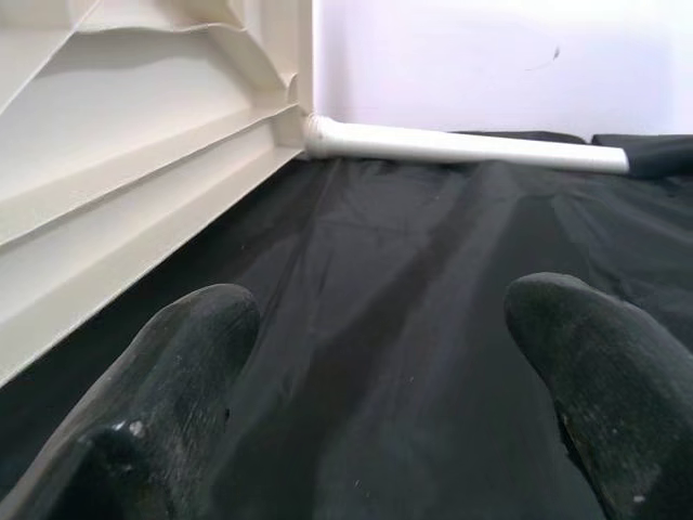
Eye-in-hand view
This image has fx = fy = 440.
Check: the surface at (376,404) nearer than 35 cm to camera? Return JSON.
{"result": true}
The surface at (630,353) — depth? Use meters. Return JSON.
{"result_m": 0.066}
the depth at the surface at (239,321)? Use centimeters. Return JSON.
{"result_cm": 8.8}
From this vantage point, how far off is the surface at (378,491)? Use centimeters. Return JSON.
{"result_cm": 18.4}
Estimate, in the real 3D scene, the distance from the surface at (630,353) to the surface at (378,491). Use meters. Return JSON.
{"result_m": 0.149}
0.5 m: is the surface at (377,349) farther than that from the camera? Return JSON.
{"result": false}
